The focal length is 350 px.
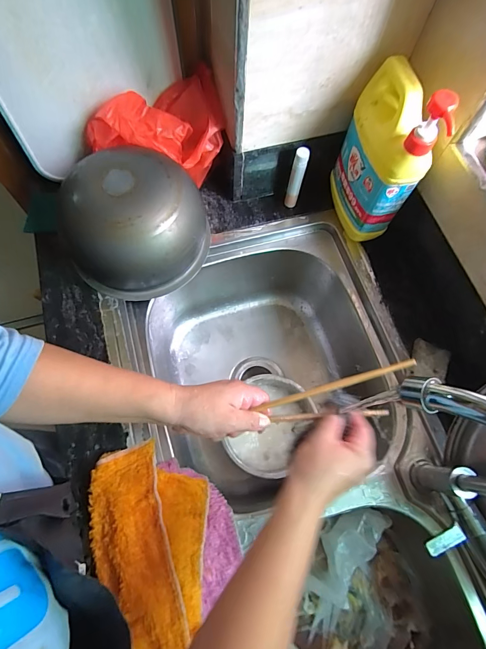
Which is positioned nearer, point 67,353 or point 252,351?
point 67,353

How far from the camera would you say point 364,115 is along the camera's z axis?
48.0 cm

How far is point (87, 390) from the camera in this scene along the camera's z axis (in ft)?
1.137

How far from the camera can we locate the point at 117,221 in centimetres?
46.3

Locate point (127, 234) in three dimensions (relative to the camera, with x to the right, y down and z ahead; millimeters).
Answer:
(-153, -119, 463)

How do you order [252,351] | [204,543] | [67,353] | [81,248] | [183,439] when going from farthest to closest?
[252,351] > [183,439] > [81,248] > [204,543] > [67,353]

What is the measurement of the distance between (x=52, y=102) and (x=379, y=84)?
1.563ft

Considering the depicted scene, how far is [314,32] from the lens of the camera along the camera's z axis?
1.336 feet

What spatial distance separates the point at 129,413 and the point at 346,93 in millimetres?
520

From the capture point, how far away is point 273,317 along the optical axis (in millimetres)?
737

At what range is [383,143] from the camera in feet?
1.479

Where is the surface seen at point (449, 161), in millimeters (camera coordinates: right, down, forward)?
(272, -214, 463)

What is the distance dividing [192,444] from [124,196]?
17.18 inches

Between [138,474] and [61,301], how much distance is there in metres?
0.293

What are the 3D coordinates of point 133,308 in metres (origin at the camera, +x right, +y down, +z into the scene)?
(-0.177, -0.026, 0.565)

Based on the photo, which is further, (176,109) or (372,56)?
(176,109)

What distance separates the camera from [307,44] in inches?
16.40

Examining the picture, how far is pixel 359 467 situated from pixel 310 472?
1.99 inches

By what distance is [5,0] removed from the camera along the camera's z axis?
1.377 ft

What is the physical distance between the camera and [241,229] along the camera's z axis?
2.005 feet

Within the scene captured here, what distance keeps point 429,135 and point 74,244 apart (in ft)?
1.628

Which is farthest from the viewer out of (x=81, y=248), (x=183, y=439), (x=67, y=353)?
(x=183, y=439)

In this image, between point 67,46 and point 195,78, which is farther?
point 195,78
